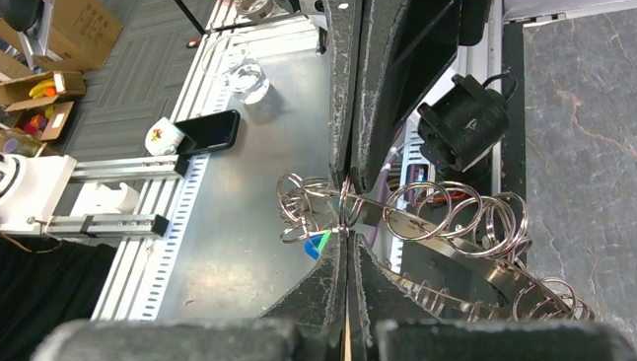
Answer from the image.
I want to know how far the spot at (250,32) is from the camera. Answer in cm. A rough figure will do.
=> about 86 cm
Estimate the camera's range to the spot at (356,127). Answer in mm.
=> about 125 mm
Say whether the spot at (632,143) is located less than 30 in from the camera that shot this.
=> yes
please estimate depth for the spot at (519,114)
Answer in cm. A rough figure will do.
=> about 54 cm
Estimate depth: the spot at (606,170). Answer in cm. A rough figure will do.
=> about 46 cm
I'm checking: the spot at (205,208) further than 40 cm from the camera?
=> yes
